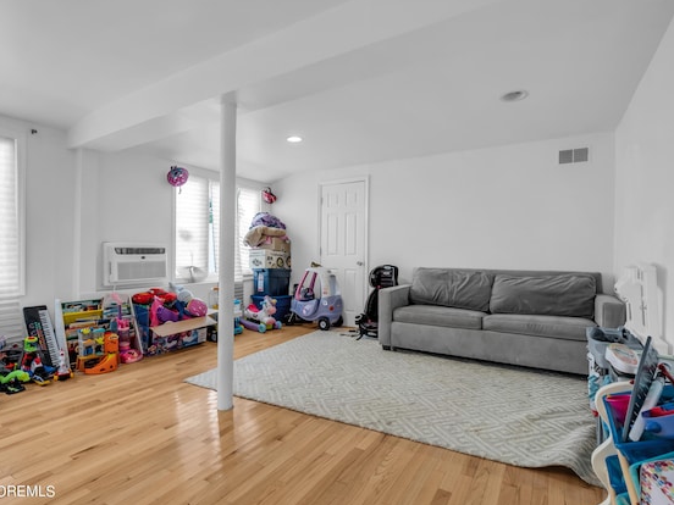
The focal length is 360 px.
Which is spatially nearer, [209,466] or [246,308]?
[209,466]

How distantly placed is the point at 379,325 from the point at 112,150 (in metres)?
3.57

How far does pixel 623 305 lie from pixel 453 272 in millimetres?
1731

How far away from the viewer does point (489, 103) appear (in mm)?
3164

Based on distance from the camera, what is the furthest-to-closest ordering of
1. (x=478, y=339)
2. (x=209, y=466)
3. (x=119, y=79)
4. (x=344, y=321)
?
(x=344, y=321) → (x=478, y=339) → (x=119, y=79) → (x=209, y=466)

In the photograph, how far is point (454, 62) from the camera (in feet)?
8.13

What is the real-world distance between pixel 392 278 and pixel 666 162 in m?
3.21

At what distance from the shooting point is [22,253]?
3412mm

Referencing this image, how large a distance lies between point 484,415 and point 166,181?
443 centimetres

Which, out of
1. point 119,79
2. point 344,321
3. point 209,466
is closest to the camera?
point 209,466

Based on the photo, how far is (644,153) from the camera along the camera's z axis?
2.63 meters

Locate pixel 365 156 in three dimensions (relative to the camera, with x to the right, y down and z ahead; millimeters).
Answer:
(388, -1313, 4943)

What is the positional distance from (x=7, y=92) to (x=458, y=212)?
4737 mm

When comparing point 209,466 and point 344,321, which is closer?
point 209,466

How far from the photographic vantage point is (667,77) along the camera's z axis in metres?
2.09

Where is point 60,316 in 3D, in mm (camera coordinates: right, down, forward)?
(-2712, 629, 3423)

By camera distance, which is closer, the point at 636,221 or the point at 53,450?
the point at 53,450

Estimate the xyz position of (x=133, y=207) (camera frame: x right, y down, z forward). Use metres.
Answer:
(-2.48, -0.54, 4.29)

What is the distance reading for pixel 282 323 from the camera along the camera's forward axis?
5536 millimetres

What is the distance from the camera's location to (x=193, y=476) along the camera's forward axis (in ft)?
5.83

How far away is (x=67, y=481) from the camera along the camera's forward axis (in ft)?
5.64

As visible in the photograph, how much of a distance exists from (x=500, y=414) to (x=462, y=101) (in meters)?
2.49

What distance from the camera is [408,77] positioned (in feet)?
8.80
